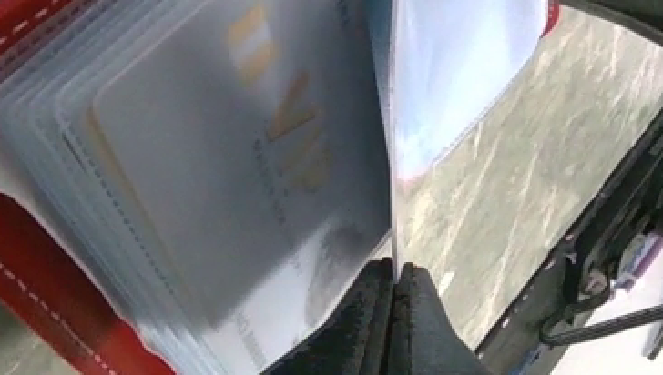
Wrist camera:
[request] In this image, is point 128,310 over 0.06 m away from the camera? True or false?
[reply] true
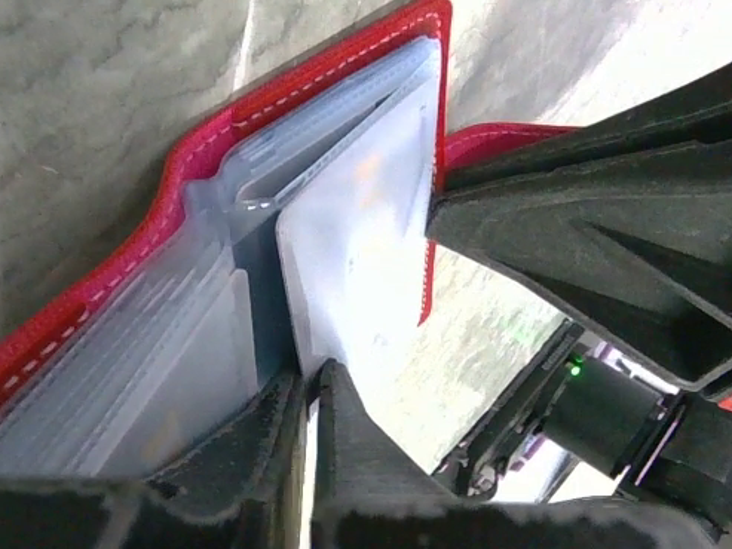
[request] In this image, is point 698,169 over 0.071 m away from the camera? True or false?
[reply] true
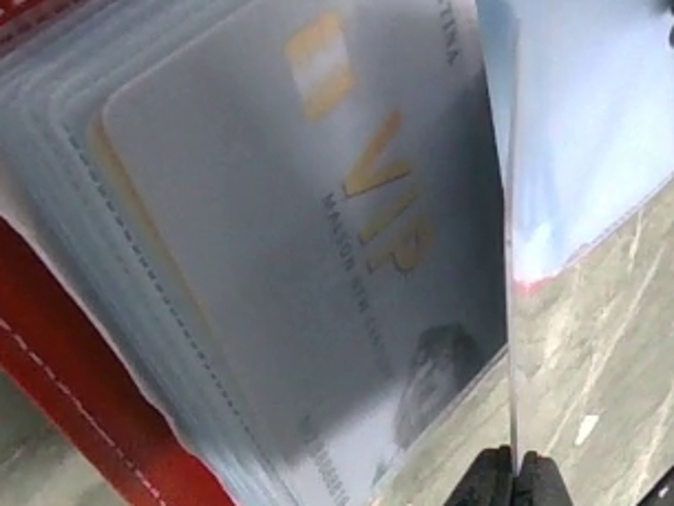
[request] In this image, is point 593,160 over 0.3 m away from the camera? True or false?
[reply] false
